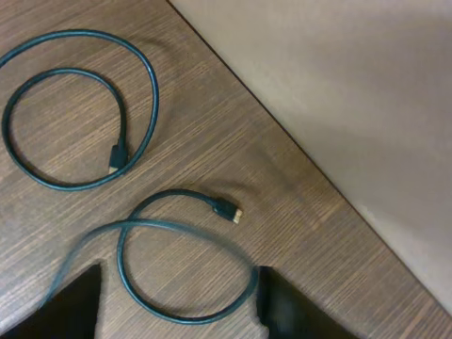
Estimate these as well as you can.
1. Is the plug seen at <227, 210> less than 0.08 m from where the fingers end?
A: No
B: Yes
A
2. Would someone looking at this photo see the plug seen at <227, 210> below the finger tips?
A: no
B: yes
A
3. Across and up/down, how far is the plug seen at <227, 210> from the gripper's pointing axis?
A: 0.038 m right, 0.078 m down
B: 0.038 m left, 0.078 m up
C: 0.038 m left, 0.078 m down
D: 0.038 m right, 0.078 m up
A
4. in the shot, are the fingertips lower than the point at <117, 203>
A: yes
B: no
A
